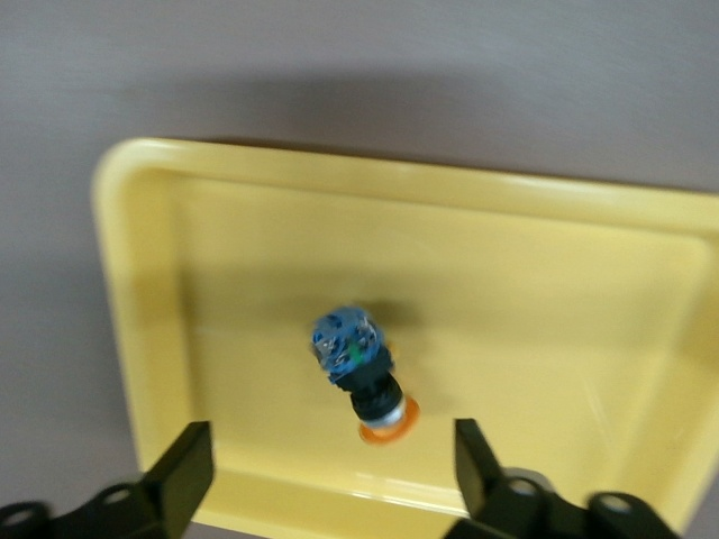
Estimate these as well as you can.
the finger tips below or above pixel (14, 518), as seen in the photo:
above
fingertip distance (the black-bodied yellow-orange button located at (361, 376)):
60 mm
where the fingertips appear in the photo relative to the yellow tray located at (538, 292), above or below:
below
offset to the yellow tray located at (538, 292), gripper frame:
right by 105 mm, up by 40 mm, forward by 71 mm
